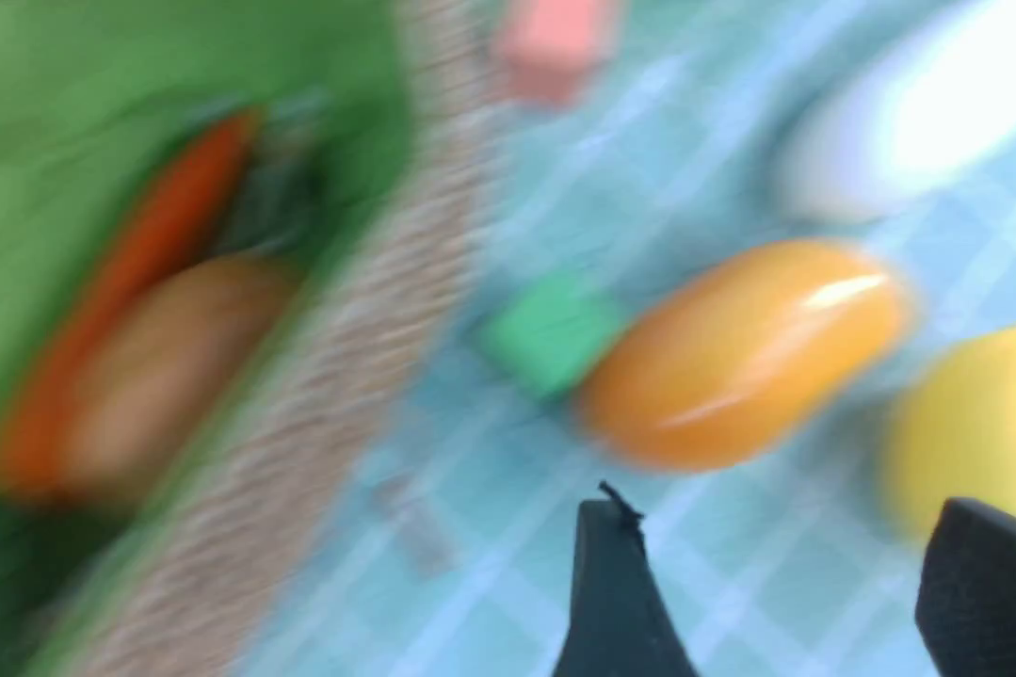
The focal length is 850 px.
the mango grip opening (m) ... 0.06
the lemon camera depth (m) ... 0.28
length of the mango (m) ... 0.11
